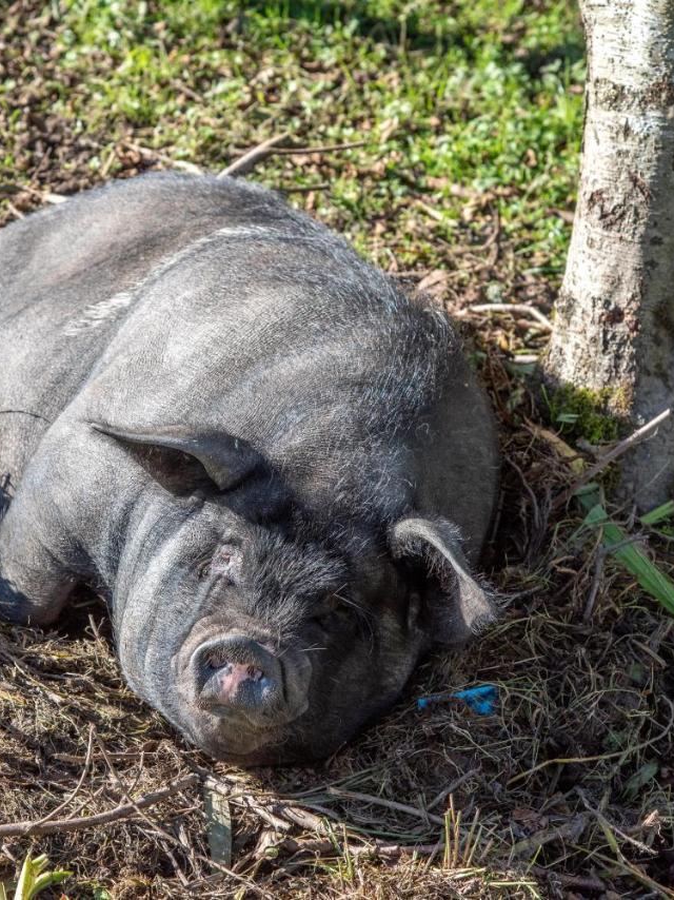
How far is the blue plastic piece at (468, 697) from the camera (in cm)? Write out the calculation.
Edges: (417, 700), (498, 699)
Actual size: about 25.9 cm
Apparent size = sqrt((498 - 417)^2 + (700 - 699)^2) = 81 px
Focal length: about 1390 px
Distance from the camera = focal length * actual size / apparent size = 1390 * 25.9 / 81 = 444.5 cm
